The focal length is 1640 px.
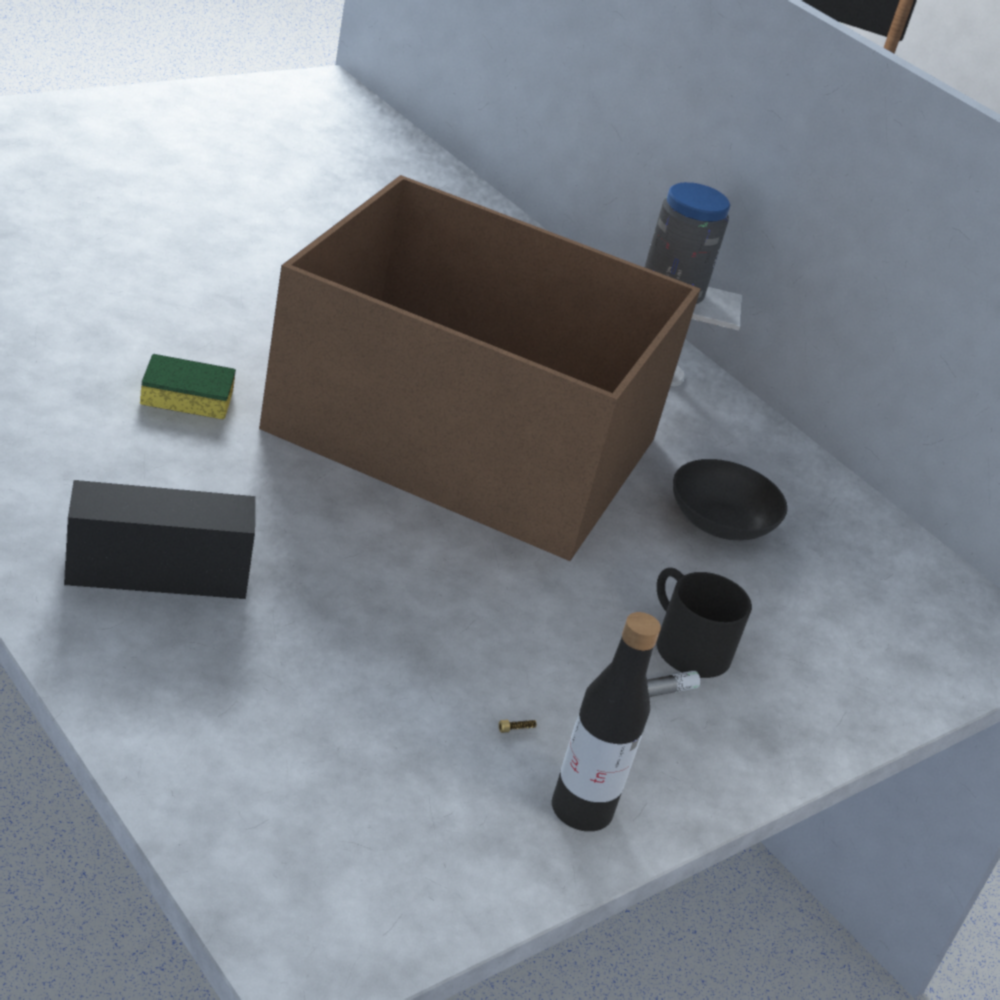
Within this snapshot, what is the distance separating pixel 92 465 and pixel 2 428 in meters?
0.115

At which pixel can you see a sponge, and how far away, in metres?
(187, 386), 1.903 metres

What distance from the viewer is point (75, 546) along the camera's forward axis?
161.3 centimetres

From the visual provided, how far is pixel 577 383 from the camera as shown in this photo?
171.8 cm

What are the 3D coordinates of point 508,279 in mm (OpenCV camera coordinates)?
(11, -273, 2031)

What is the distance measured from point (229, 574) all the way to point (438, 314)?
57.4 cm

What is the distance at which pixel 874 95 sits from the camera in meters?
1.941

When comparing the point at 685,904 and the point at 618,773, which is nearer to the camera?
the point at 618,773

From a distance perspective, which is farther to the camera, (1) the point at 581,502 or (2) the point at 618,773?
(1) the point at 581,502

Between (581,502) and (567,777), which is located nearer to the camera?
(567,777)

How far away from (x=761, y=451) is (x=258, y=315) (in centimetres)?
67.0

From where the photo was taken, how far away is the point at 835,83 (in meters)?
1.983

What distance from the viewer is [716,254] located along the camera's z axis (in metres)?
2.075

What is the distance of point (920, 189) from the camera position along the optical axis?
6.299 feet

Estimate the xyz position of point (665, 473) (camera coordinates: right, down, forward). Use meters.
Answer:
(0.203, -0.033, 2.015)

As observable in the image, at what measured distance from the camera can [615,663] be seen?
1424 millimetres

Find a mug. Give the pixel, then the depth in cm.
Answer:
(697, 634), 169.0 cm

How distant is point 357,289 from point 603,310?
30.4 cm

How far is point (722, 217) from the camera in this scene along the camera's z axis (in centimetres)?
203.9
